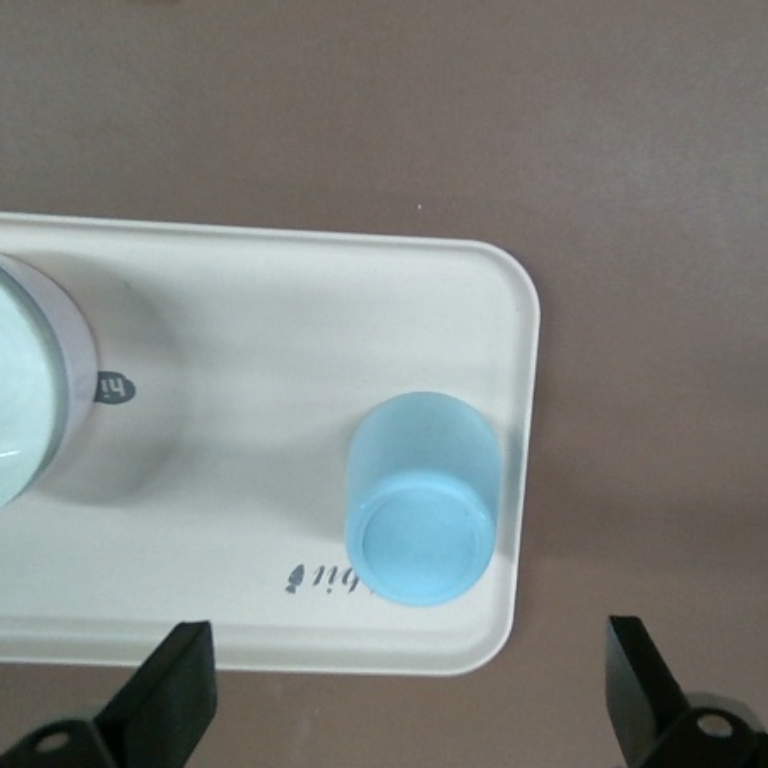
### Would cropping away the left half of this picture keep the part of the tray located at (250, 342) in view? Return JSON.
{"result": "no"}

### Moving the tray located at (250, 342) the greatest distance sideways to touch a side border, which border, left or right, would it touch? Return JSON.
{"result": "right"}

